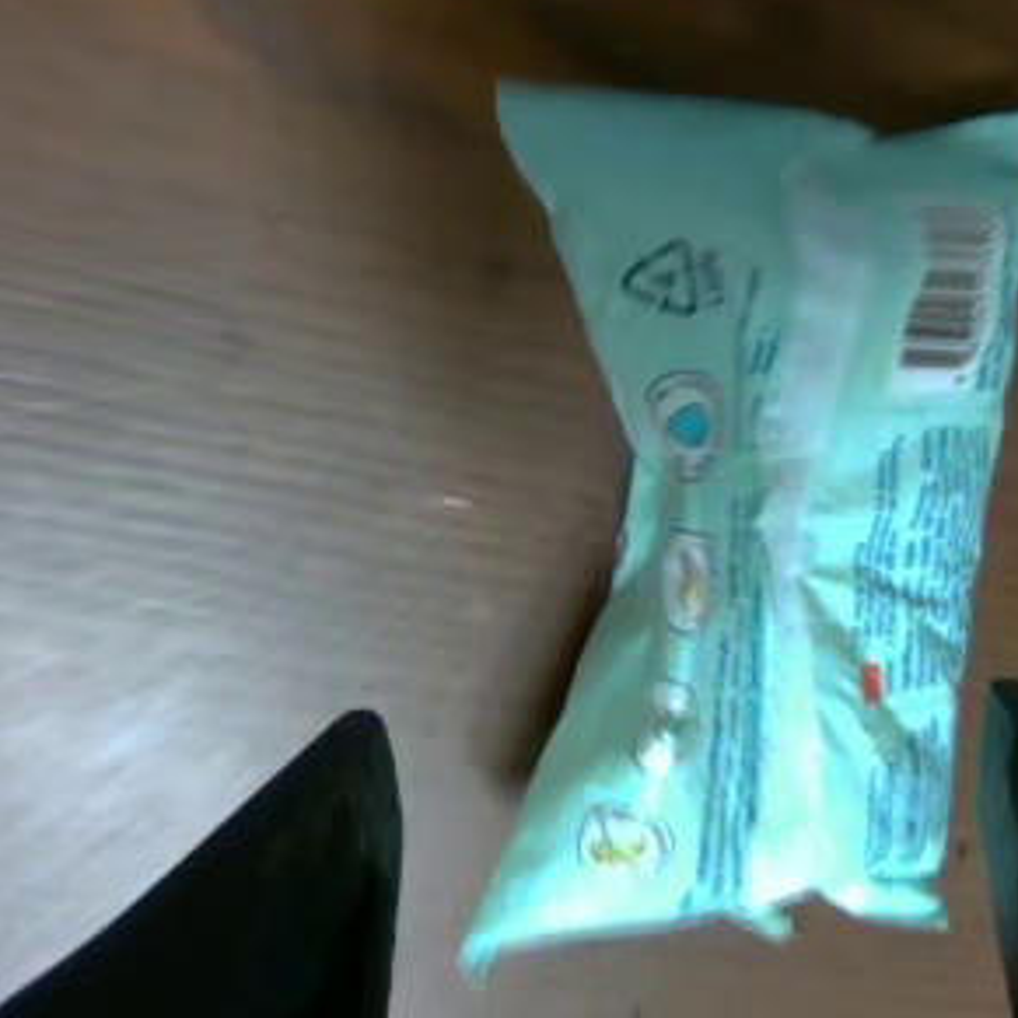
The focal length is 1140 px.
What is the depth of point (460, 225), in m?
0.165
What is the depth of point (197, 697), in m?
0.169
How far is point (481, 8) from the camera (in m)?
0.160
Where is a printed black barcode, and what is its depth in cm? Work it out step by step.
Pixel: (953, 313)
Edges: (940, 382), (963, 205)
Span in pixels = √((963 - 940)² + (382 - 205)²) = 178 px
True span ≈ 2.3 cm
Distance = focal length · true span / span in pixels = 1140 · 2.3 / 178 = 14.7 cm
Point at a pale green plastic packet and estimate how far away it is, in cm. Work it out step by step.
Pixel: (795, 250)
Edges: (744, 923), (780, 109)
Span in pixels = √((780 - 744)² + (923 - 109)²) = 815 px
True span ≈ 10.7 cm
Distance = focal length · true span / span in pixels = 1140 · 10.7 / 815 = 15.0 cm
